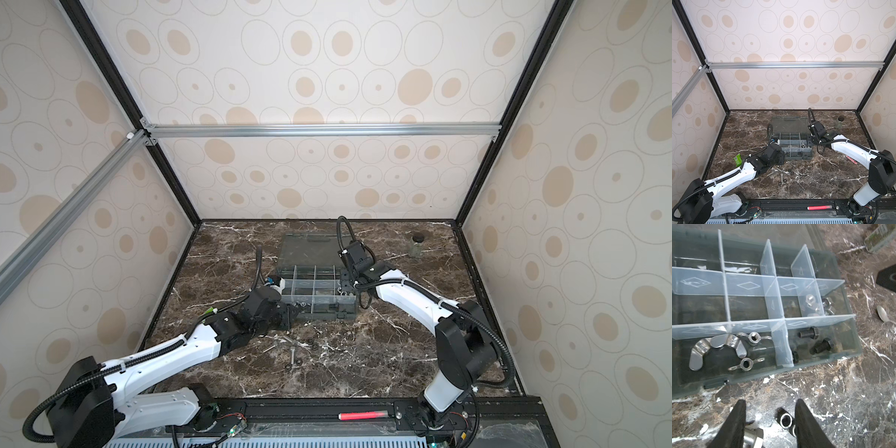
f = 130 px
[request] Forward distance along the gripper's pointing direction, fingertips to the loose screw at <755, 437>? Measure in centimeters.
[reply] 3.2 centimetres
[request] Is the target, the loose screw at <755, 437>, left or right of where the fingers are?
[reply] left
